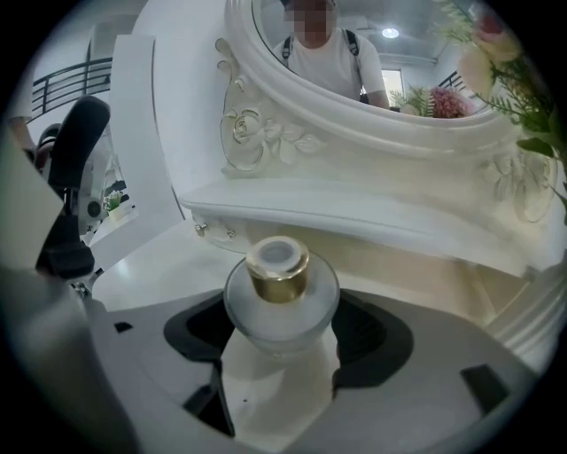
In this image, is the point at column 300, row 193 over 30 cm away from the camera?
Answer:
No
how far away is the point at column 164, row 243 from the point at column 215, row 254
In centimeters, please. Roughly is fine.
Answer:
Straight line: 17 cm.
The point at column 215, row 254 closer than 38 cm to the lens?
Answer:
Yes
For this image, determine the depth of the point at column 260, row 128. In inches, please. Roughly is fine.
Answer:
Roughly 8 in.
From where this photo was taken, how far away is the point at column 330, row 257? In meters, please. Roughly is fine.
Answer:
I'd say 0.16 m.
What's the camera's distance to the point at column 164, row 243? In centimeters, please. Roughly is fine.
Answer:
I'd say 25 cm.
